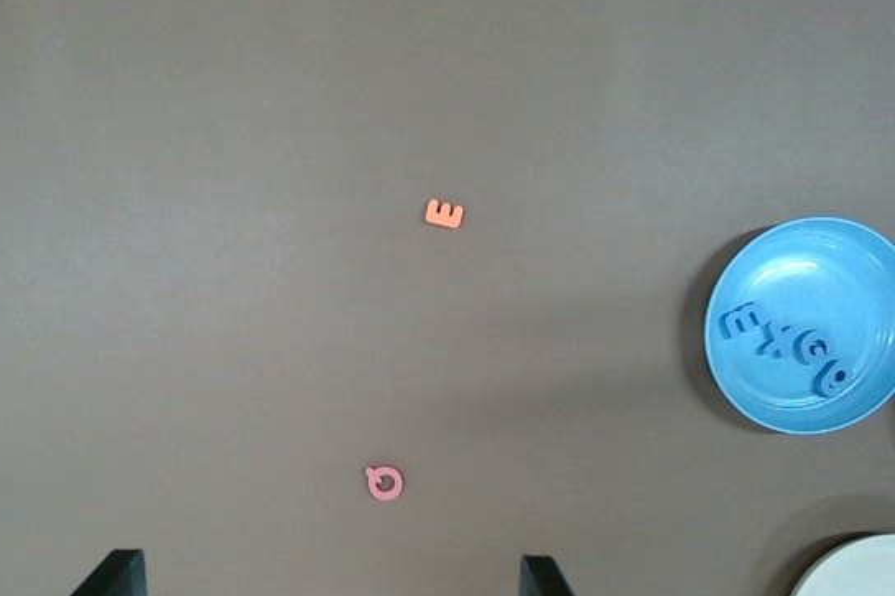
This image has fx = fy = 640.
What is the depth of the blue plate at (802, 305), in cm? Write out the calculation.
Physical size ≈ 19.8 cm
Opposite edges: (799, 219), (799, 433)
Size in the image = 433 − 219 = 214 px
Depth = focal length × physical size / size in the image = 640 × 19.8 / 214 = 59.2 cm
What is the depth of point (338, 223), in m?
0.591
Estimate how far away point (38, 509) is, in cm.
61.9
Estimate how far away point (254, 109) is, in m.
0.581
